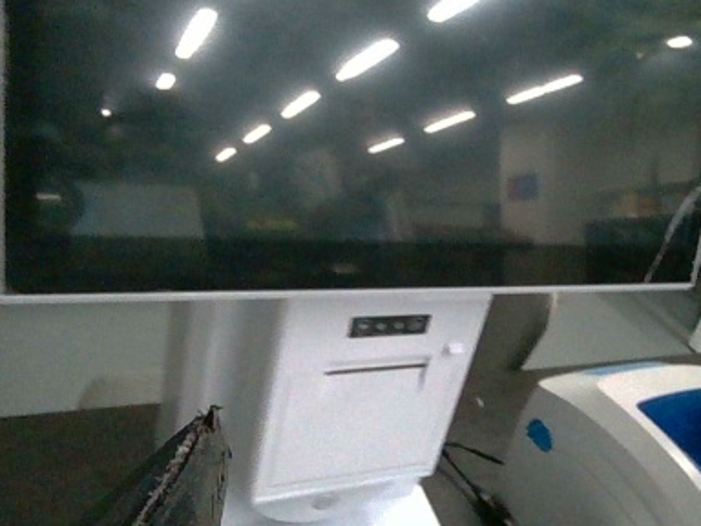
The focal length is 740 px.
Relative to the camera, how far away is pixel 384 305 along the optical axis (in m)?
0.40

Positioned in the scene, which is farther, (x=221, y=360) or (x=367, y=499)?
(x=367, y=499)

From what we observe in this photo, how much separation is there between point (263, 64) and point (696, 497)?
1.167 ft

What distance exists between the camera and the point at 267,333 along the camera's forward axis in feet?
1.27

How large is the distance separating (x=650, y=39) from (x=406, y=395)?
239mm

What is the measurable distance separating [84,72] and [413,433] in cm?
28.3

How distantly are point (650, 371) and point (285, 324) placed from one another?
344 mm

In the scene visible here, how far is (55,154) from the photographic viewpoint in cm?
27.1

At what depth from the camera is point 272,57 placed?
29.0 cm

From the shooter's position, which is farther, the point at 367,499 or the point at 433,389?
the point at 367,499

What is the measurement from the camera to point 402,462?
464mm

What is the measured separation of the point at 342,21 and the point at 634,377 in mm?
392

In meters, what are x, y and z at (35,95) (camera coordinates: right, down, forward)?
(-0.104, -0.056, 0.262)

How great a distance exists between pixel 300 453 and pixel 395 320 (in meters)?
0.10

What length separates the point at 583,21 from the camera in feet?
1.10

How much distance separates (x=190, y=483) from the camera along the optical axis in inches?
3.61

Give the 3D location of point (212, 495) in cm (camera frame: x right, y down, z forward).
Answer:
(-1.8, 3.1, 10.0)

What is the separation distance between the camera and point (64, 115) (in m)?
0.27

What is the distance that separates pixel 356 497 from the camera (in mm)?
485

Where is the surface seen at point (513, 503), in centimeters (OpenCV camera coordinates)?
(12.7, 18.7, 55.6)
